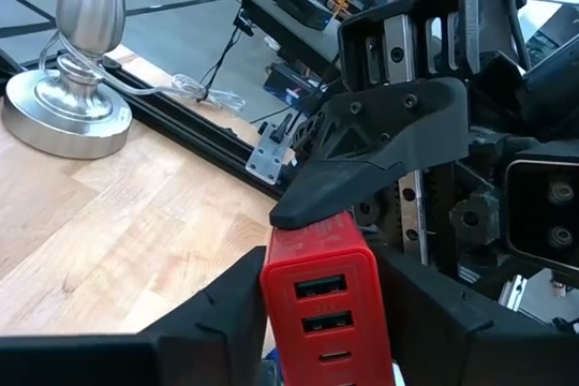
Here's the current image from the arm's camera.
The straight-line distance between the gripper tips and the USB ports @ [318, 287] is 27 millimeters.
